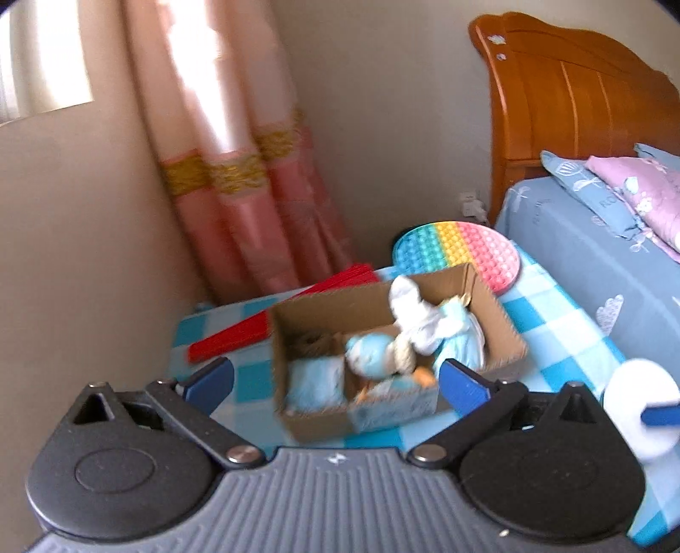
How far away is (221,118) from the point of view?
35.5cm

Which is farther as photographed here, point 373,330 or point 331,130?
point 331,130

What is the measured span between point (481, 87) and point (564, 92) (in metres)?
0.334

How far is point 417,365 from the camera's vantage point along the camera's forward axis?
29.8 cm

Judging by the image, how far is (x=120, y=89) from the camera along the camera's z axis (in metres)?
0.322

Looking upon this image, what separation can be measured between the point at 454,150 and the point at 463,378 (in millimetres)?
1124

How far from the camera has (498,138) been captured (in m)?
0.877

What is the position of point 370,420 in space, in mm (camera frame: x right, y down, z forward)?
(30, 114, 252)

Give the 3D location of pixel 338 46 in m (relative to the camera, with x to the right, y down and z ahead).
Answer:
(0.011, -0.742, 0.776)

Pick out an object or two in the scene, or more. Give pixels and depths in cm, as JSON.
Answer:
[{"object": "blue plush toy", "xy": [369, 355], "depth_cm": 29.2}]

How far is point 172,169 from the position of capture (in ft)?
1.468

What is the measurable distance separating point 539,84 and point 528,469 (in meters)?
1.203

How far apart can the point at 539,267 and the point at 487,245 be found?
3.65 inches

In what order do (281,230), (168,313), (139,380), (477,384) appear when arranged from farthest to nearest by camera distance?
1. (281,230)
2. (168,313)
3. (139,380)
4. (477,384)

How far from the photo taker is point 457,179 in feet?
3.609

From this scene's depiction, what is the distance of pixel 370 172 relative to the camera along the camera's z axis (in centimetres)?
104.3

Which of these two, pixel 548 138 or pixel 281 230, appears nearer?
pixel 281 230

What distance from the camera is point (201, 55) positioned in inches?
11.65
